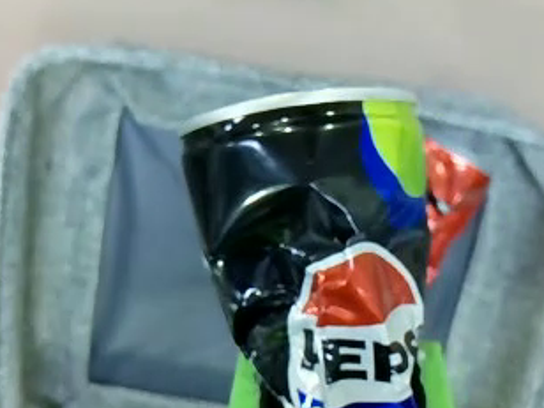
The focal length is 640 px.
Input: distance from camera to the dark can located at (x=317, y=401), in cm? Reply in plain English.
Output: The depth of the dark can located at (x=317, y=401) is 11.2 cm.
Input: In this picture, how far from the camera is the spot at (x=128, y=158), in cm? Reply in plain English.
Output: The distance between the lens and the spot at (x=128, y=158) is 35.1 cm.
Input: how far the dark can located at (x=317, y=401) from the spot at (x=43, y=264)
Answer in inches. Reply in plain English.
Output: The straight-line distance between the dark can located at (x=317, y=401) and the spot at (x=43, y=264) is 10.6 in.
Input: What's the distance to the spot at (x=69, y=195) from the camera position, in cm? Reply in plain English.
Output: The spot at (x=69, y=195) sits 34.6 cm from the camera.
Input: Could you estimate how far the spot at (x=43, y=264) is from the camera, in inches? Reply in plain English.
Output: The z-distance from the camera to the spot at (x=43, y=264) is 13.6 in.
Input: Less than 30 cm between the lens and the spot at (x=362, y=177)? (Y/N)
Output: Y.
